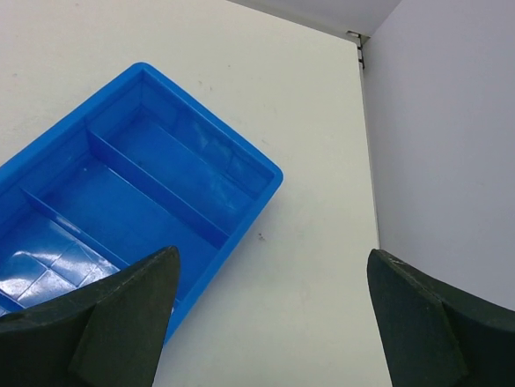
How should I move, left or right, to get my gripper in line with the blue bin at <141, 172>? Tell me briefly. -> Going by the photo, left.
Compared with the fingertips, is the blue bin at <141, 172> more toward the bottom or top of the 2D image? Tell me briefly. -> The blue bin at <141, 172> is nearer the top of the 2D image than the fingertips.
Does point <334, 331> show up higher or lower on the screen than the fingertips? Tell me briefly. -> Point <334, 331> is lower in the picture.
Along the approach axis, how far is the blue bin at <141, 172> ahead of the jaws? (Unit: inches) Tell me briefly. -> The blue bin at <141, 172> is 7.1 inches ahead.
